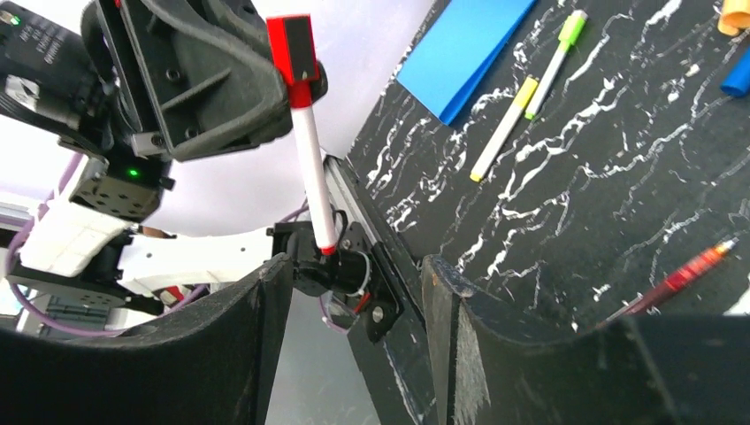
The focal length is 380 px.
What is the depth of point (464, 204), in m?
0.447
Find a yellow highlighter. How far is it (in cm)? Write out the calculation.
Pixel: (501, 135)
Edge pixels: (474, 181), (534, 79)
Span in the image = √((534 − 474)² + (181 − 79)²) = 118 px
Actual span ≈ 12.4 cm
Distance = focal length × actual span / span in the image = 380 × 12.4 / 118 = 39.9 cm
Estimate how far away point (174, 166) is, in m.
0.684
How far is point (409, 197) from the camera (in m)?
0.536
